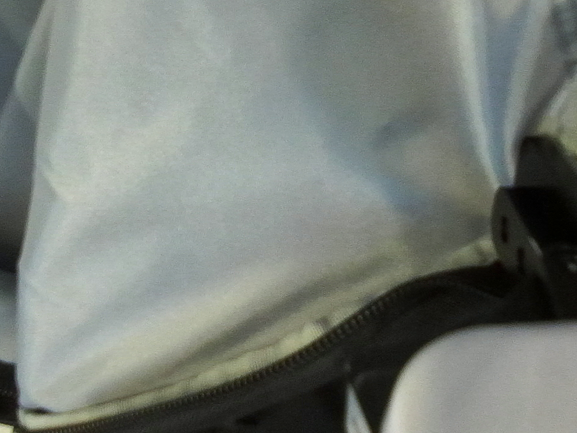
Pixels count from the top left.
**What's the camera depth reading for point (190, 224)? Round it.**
approximately 6 inches

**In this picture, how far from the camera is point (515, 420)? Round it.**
approximately 3 inches

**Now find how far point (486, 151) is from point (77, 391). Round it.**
approximately 4 inches

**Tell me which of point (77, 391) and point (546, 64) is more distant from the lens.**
point (77, 391)

